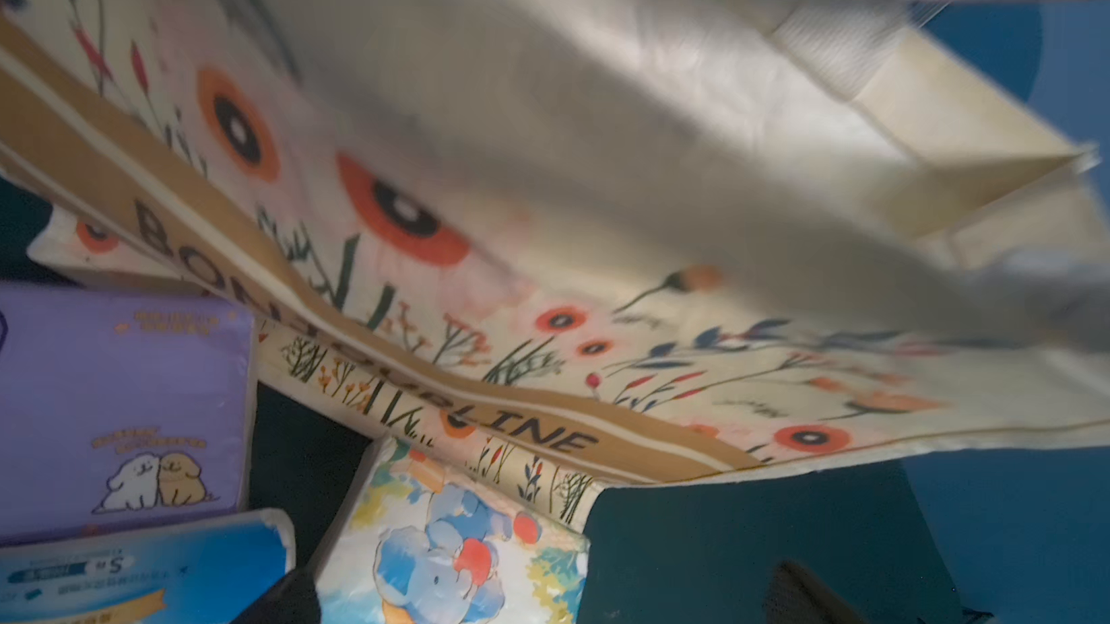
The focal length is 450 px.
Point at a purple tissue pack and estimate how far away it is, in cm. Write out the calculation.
Pixel: (81, 400)
Edges: (80, 289), (80, 534)
Span in pixels = 534 - 289 = 245 px
Real span ≈ 9.1 cm
Distance from the camera = focal length · real span / span in pixels = 450 · 9.1 / 245 = 16.7 cm
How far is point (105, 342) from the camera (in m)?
0.187
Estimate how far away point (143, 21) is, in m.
0.091
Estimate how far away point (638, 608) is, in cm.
32.8
